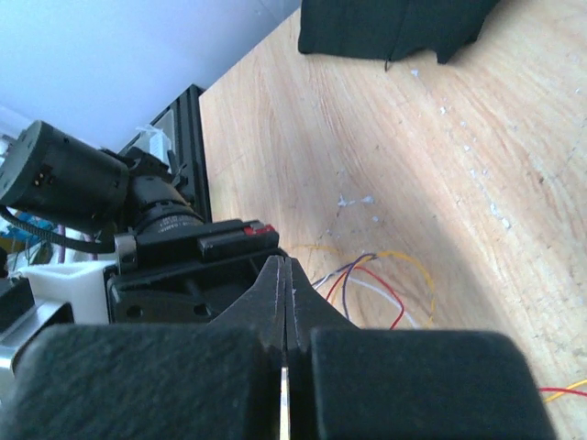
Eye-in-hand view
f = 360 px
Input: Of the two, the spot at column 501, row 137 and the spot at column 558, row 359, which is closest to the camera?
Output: spot at column 558, row 359
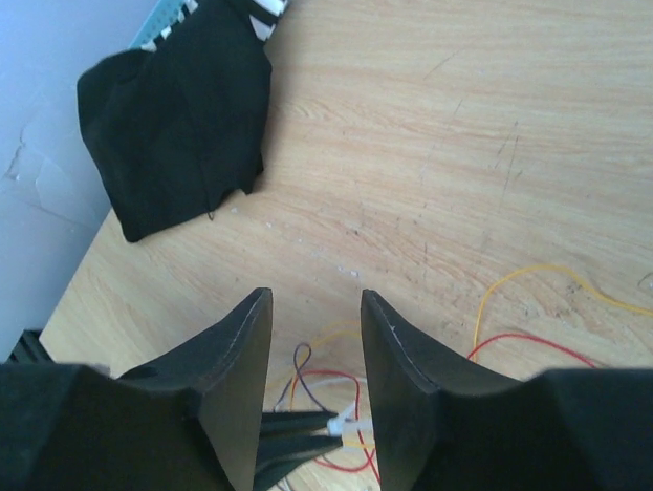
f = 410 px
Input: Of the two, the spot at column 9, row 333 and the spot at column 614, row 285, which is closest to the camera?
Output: spot at column 614, row 285
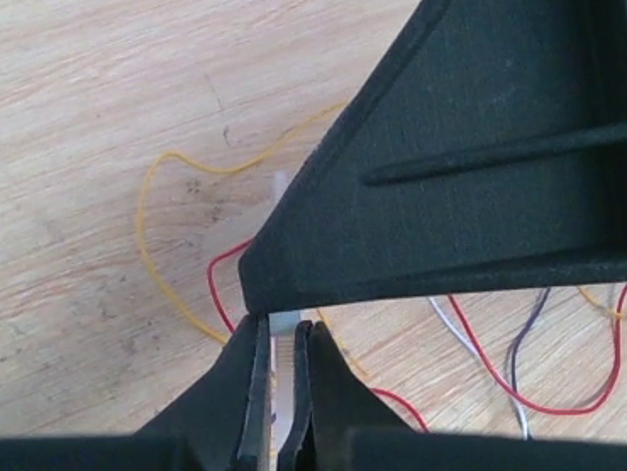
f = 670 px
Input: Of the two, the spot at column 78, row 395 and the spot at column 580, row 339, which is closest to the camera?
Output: spot at column 78, row 395
